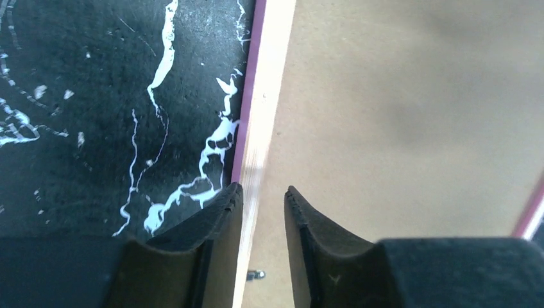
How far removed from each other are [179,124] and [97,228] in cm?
8.3

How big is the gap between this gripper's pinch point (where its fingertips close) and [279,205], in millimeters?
48

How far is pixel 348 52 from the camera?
0.558 feet

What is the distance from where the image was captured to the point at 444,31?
0.19 m

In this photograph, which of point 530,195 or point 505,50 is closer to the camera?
point 505,50

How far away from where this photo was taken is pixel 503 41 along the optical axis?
0.673 feet

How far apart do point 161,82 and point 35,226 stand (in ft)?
0.36

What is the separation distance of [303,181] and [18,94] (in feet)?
0.54

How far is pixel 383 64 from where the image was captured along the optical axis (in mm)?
181

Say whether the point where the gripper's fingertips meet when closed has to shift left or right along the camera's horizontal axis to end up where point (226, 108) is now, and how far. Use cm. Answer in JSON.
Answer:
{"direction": "left", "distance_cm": 2.2}

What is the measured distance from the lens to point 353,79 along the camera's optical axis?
0.18 meters

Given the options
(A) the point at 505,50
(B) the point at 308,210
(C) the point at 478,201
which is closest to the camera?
(B) the point at 308,210

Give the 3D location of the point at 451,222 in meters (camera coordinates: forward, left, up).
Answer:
(0.260, -0.175, -0.063)

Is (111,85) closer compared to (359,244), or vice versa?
(359,244)

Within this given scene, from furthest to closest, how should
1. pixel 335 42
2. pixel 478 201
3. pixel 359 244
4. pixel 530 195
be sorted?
pixel 530 195 > pixel 478 201 > pixel 335 42 > pixel 359 244

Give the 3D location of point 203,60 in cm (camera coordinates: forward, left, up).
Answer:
(15.4, 3.6, 5.3)

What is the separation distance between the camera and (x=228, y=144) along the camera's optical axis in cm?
17.6

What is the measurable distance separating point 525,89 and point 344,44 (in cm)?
18.1

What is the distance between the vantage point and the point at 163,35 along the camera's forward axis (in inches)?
5.66

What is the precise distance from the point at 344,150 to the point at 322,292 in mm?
148

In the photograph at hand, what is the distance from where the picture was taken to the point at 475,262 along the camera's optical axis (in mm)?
32

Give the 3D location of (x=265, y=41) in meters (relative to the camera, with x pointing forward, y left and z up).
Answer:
(0.152, 0.001, 0.063)

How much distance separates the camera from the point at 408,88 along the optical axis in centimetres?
19.3

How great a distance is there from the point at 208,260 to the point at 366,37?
164mm

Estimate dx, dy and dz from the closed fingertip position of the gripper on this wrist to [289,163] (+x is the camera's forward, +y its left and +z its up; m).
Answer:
(0.035, -0.017, 0.013)

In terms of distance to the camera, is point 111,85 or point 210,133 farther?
point 210,133

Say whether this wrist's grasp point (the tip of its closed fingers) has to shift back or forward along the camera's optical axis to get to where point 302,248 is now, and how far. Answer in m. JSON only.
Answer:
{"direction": "back", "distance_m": 0.077}
